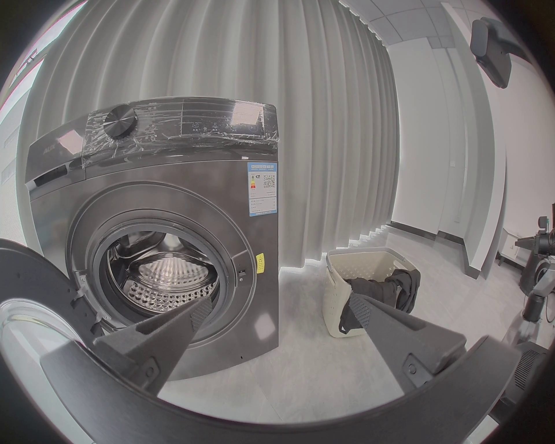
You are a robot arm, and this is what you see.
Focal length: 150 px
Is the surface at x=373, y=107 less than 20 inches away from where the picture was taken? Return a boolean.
false
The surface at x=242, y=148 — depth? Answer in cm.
roughly 26.2 centimetres
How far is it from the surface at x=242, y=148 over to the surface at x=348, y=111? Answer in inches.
roughly 46.4 inches
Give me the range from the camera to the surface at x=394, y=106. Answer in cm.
roughly 134.8 centimetres
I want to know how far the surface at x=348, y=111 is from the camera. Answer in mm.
roughly 945 millimetres
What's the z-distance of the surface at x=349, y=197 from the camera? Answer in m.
roughly 1.229 metres
